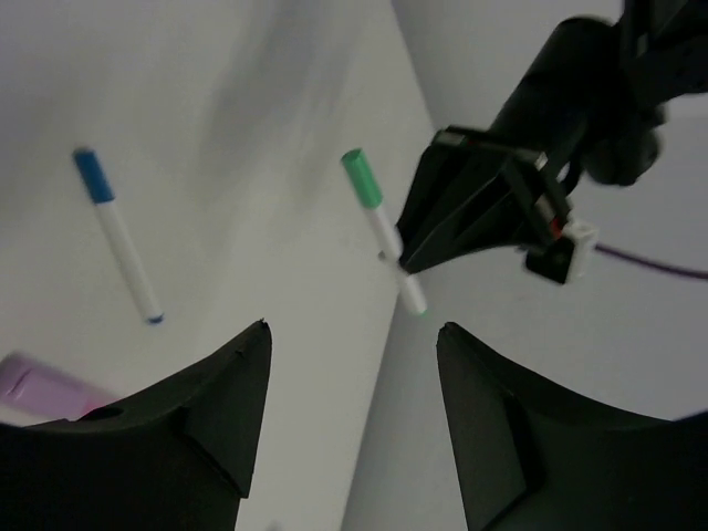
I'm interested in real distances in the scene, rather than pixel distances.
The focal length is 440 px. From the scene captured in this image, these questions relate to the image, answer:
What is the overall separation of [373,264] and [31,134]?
48.2 cm

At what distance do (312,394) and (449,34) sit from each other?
2.029ft

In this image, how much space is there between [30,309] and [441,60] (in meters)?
0.74

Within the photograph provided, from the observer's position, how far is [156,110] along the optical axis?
301 millimetres

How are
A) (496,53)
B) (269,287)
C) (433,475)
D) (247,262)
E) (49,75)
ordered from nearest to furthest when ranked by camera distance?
(49,75) → (247,262) → (269,287) → (433,475) → (496,53)

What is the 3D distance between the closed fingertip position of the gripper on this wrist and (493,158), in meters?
0.15

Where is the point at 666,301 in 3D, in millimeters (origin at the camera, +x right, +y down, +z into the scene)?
(473, 47, 670)

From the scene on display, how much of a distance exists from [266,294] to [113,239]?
17.2cm

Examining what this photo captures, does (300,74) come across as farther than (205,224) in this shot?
Yes

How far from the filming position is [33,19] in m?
0.23

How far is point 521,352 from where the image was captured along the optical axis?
716mm

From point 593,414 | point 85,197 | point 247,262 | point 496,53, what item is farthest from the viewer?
point 496,53

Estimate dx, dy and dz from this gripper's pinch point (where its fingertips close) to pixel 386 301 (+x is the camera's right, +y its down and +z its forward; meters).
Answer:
(0.044, 0.030, 0.584)

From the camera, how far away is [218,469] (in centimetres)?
9.3

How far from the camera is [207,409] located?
0.09 meters

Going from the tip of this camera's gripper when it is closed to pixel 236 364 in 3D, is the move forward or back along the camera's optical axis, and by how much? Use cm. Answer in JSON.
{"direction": "back", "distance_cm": 4.1}

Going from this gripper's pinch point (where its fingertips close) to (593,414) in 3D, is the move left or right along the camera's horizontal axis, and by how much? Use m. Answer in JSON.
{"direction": "right", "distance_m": 0.042}

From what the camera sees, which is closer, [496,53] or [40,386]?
[40,386]

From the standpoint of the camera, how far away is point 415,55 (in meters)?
0.78

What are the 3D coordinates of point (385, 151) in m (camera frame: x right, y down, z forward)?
(0.036, -0.185, 0.671)

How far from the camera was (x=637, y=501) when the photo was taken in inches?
1.93

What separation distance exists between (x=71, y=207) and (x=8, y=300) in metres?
0.06

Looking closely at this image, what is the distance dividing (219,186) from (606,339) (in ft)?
2.04

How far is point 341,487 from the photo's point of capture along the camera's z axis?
639 mm

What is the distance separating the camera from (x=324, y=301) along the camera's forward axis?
1.777 ft

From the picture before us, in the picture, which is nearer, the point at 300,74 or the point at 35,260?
the point at 35,260

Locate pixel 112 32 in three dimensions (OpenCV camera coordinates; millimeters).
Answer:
(-155, -148, 267)
